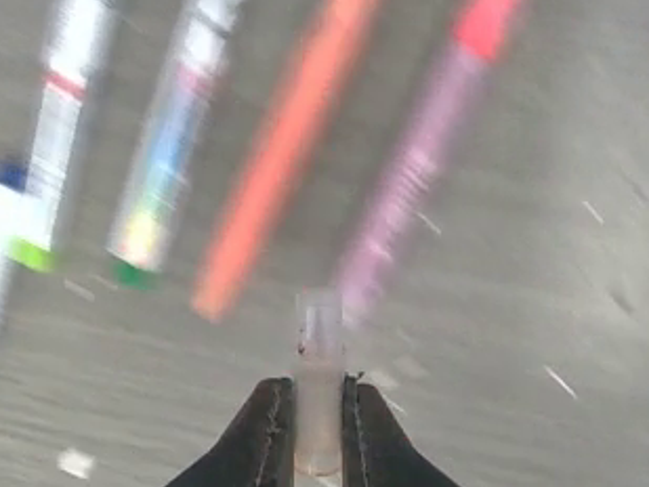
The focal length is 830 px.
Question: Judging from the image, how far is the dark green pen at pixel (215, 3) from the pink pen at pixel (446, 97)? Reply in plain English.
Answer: ~6.4 cm

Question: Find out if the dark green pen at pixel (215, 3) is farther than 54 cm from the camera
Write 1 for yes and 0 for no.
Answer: 0

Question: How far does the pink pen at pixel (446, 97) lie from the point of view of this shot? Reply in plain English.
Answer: It's 21.6 cm away.

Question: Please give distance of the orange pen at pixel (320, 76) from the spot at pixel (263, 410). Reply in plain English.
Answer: Around 11.6 cm.

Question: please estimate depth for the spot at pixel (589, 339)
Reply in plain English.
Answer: Approximately 23.5 cm.

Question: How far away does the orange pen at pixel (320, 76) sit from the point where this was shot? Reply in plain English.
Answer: It's 21.7 cm away.

